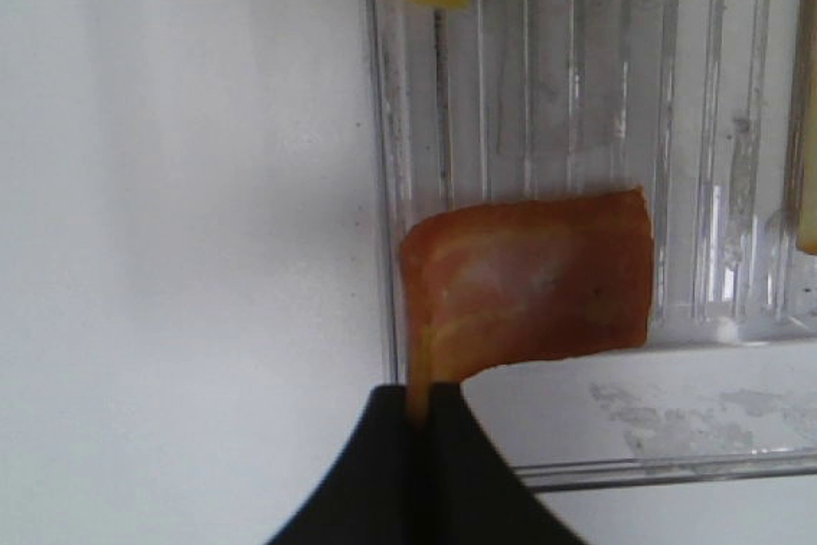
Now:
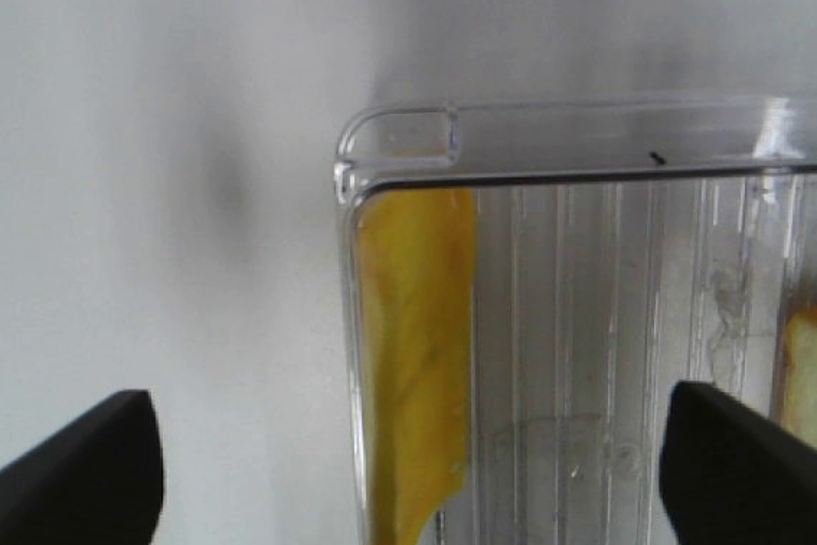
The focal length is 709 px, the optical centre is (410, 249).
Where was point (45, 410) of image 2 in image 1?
out of view
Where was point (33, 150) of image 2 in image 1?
out of view
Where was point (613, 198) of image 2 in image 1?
out of view
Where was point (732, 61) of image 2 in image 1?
out of view
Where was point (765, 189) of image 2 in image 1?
out of view
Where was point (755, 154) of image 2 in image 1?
out of view
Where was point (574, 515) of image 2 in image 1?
[590, 59]
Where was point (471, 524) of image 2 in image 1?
[477, 72]
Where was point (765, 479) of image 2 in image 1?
on the gripper
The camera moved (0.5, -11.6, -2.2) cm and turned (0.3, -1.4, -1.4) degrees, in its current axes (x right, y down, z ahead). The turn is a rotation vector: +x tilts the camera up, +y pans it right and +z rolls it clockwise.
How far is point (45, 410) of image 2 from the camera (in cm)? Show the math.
Same point in image 1: out of view, so can't triangulate
Depth by eye ≈ 18.3 cm
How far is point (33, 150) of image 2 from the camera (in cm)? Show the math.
Same point in image 1: out of view, so can't triangulate
Depth by eye ≈ 16.7 cm
